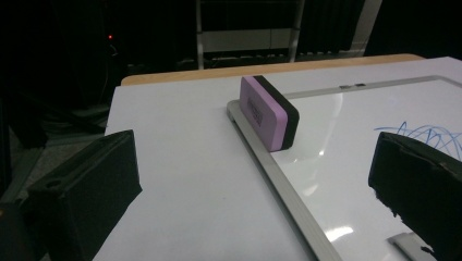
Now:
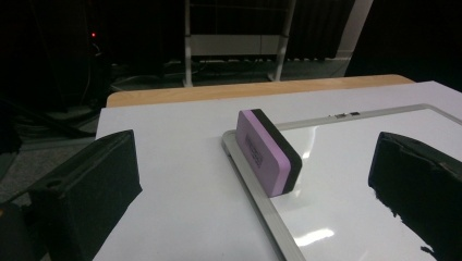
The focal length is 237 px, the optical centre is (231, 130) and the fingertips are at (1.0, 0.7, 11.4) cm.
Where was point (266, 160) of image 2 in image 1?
[265, 116]
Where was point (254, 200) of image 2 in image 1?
[254, 154]
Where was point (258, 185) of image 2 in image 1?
[259, 142]
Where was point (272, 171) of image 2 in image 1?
[271, 124]
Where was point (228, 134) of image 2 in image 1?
[232, 103]
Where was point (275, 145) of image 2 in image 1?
[274, 101]
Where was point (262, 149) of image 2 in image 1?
[261, 106]
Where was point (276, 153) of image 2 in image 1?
[273, 107]
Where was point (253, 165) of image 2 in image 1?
[254, 126]
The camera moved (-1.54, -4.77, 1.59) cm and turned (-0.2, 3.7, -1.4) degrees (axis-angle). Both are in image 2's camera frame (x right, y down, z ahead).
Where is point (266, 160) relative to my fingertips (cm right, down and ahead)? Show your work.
In image 1: (265, 116)
Lens distortion: small
Without the rotation = (265, 116) rotated by (0.2, -3.7, 1.4) degrees = (250, 116)
Shift in y = 116 - 160 = -44 px
Pixels from centre = 116 - 130 = -14 px
Depth = (focal length * move down - pixels from centre * move ahead) / shift = (237 * (-4.77) - (-14) * 1.59) / (-44) = (-1130.49 - (-22.26)) / (-44) = -1108.23 / (-44) = 25.2 cm
Right of the camera = (x - centre x) * depth / focal length = (266 - 231) * 25.2 / 237 = 3.7 cm
Down from the camera = (y - centre y) * depth / focal length = (160 - 130) * 25.2 / 237 = 3.2 cm
From the fingertips = (right, down, depth) - fingertips = (3.7, 3.2, 25.2) - (1.0, 0.7, 11.4) = (2.7, 2.5, 13.8) cm
Between the fingers? no
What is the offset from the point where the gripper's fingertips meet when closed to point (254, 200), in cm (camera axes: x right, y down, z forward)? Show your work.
In image 1: (254, 154)
Lens distortion: small
Without the rotation = (254, 154) rotated by (0.2, -3.7, 1.4) degrees = (238, 153)
Shift in y = 153 - 200 = -47 px
Pixels from centre = 153 - 130 = 23 px
Depth = (focal length * move down - pixels from centre * move ahead) / shift = (237 * (-4.77) - 23 * 1.59) / (-47) = (-1130.49 - 36.57) / (-47) = -1167.06 / (-47) = 24.8 cm
Right of the camera = (x - centre x) * depth / focal length = (254 - 231) * 24.8 / 237 = 2.4 cm
Down from the camera = (y - centre y) * depth / focal length = (200 - 130) * 24.8 / 237 = 7.3 cm
From the fingertips = (right, down, depth) - fingertips = (2.4, 7.3, 24.8) - (1.0, 0.7, 11.4) = (1.4, 6.6, 13.4) cm
Between the fingers? no
